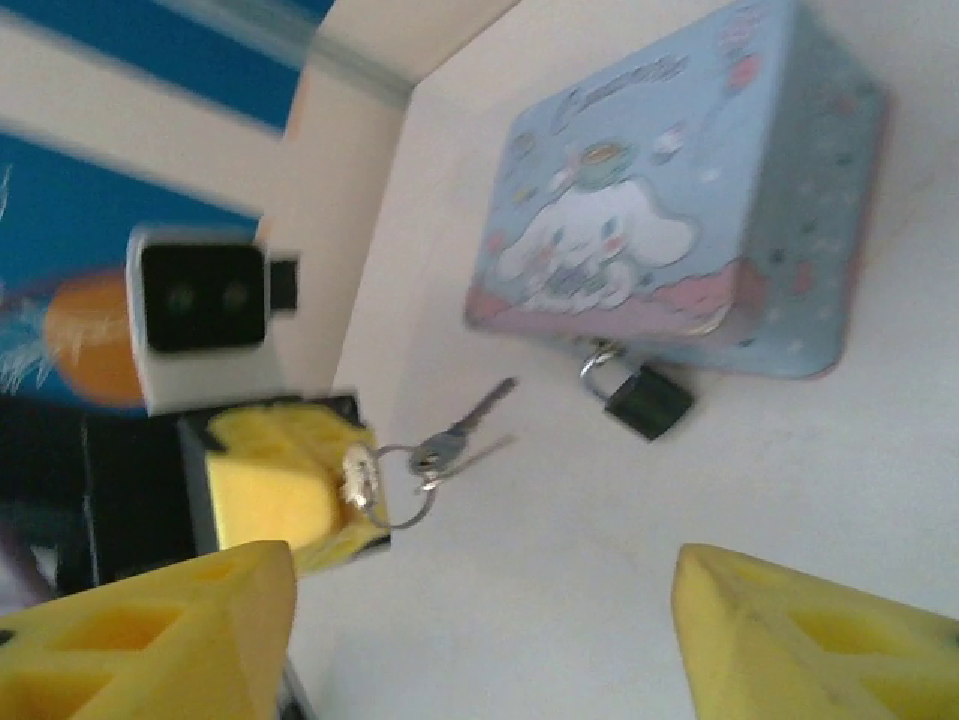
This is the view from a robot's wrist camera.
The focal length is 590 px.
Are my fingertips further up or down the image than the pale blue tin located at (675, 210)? down
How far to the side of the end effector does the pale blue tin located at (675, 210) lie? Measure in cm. 7.0 centimeters to the right
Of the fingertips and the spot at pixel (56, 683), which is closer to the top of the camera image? the fingertips
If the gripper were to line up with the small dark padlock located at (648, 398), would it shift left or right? right
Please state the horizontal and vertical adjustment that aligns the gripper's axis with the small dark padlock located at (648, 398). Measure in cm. 7.7 centimeters to the right, then 6.6 centimeters down
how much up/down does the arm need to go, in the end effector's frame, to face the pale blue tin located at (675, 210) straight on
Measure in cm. 2.5 centimeters up
